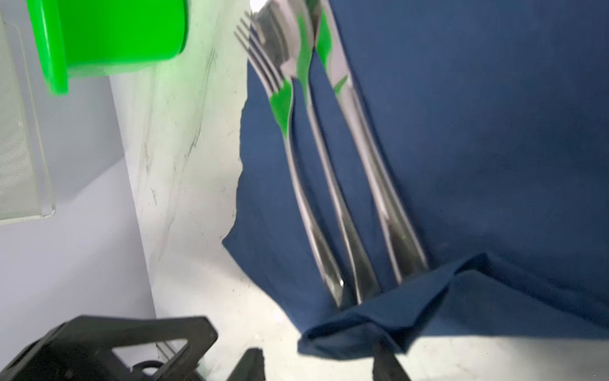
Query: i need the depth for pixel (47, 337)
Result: 14.8 centimetres
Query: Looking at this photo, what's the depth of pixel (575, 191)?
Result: 7.3 centimetres
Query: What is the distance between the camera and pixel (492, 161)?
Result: 8.7 centimetres
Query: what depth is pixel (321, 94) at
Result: 14.1 centimetres
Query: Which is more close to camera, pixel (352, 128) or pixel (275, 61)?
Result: pixel (352, 128)
